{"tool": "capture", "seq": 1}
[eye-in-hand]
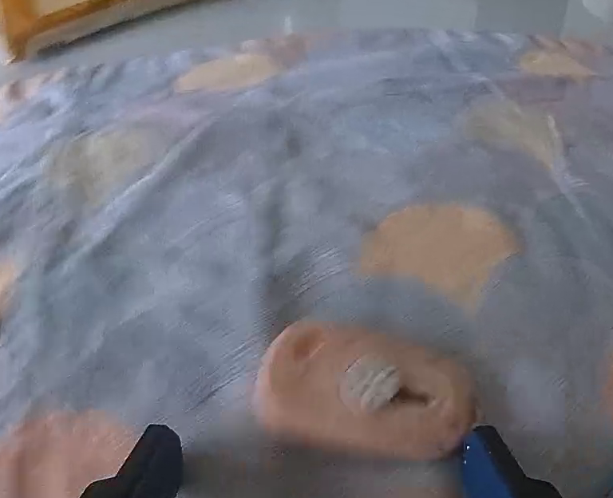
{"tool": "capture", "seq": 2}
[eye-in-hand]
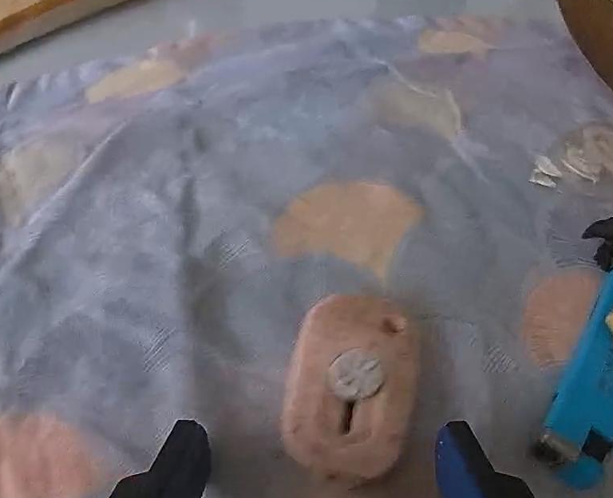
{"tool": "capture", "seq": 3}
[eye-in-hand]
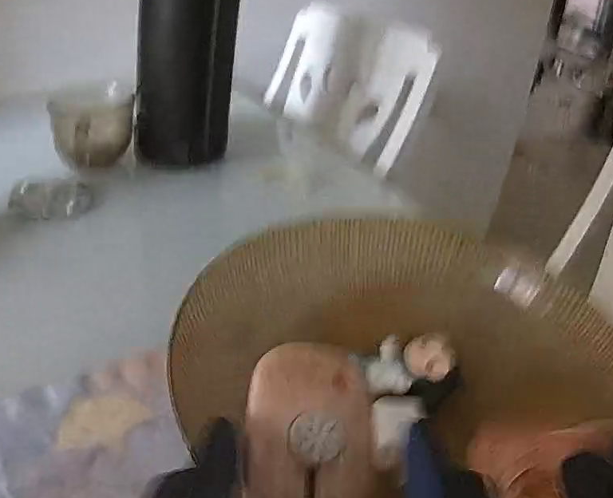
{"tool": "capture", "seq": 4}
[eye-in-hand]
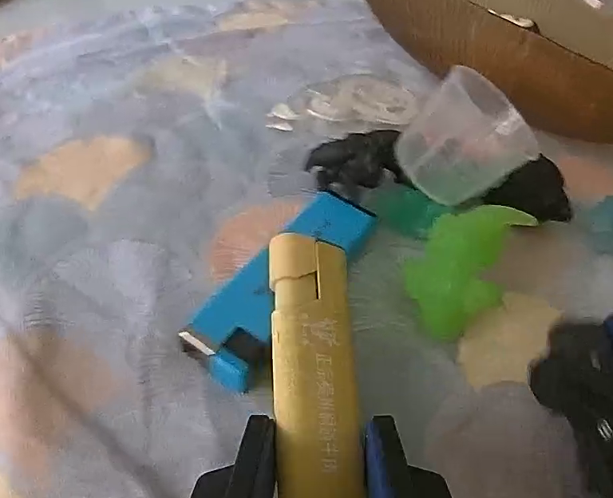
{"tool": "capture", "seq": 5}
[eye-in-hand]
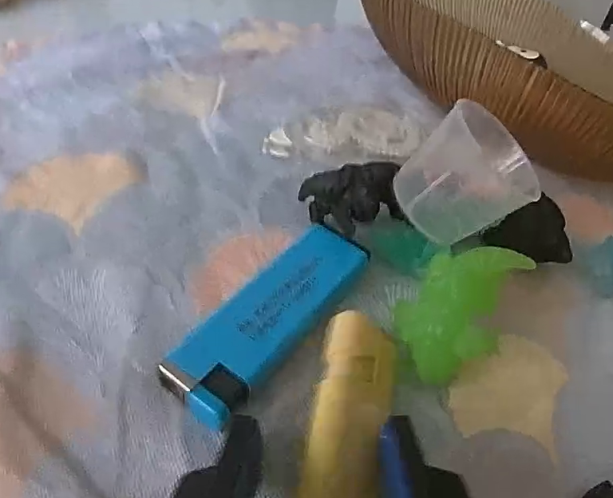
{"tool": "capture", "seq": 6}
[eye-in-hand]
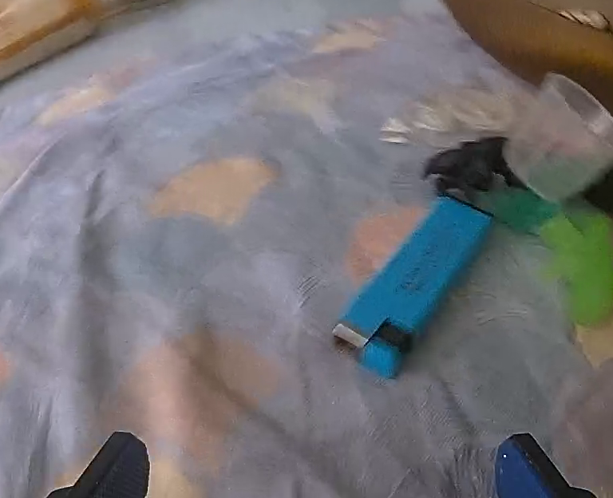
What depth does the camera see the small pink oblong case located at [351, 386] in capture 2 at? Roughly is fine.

5 inches

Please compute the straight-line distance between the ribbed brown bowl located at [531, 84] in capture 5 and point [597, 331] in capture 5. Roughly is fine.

4 inches

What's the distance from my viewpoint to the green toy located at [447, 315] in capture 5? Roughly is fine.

5 inches

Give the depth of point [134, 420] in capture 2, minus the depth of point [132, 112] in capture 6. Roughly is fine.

-6 inches

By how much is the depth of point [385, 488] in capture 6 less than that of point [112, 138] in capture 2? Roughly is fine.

3 inches

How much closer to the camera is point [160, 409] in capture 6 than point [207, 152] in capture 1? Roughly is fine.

2 inches

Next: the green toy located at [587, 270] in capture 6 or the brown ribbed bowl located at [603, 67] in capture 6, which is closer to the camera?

The green toy

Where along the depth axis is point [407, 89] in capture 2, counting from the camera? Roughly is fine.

9 inches

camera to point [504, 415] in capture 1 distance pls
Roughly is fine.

5 inches

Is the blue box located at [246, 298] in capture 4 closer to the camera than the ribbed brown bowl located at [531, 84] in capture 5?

Yes

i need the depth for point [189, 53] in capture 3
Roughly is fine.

18 inches

